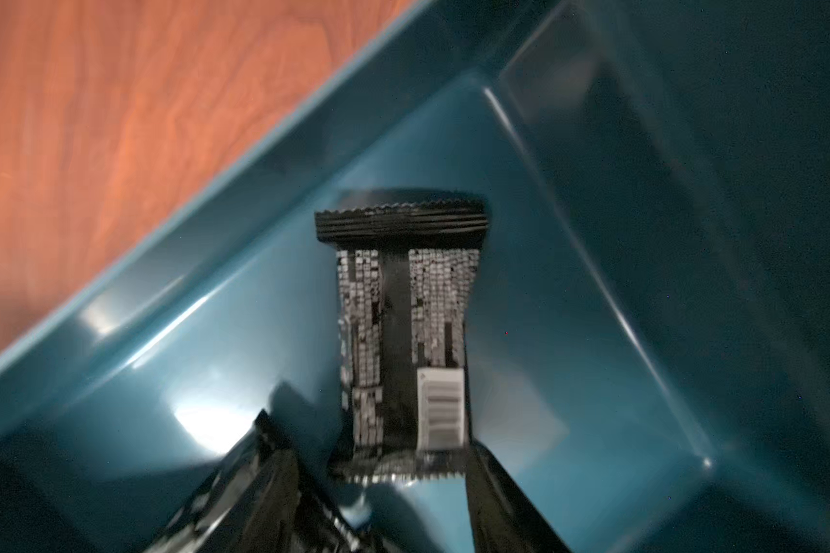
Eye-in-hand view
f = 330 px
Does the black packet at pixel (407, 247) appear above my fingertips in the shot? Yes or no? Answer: Yes.
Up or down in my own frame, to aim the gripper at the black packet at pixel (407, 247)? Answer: Up.
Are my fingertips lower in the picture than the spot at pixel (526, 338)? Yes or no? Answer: Yes.
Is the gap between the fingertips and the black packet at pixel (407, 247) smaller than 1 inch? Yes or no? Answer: No.
